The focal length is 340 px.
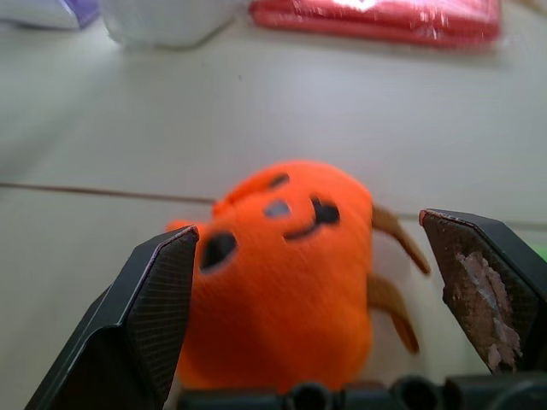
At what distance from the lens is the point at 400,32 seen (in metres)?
0.275

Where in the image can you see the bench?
(102, 155)

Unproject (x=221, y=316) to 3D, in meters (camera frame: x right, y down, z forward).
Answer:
(-0.013, 0.030, 0.092)

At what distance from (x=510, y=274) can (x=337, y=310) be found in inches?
1.60

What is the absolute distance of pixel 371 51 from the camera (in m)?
0.276

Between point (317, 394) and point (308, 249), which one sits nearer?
point (317, 394)

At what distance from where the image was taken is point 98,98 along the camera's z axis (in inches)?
8.84

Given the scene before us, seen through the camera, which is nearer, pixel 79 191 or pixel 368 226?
pixel 368 226

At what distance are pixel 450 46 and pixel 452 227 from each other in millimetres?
256

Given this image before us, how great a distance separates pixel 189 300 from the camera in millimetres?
95

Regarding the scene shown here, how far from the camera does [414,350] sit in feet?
0.351

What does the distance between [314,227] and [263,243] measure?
0.016m

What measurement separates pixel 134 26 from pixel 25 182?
173mm

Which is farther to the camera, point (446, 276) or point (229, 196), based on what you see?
point (229, 196)

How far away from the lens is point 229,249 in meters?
0.099

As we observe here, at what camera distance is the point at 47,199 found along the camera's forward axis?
0.161 m

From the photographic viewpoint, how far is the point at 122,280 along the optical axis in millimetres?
71

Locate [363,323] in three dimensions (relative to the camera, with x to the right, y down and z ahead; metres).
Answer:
(0.026, 0.032, 0.093)
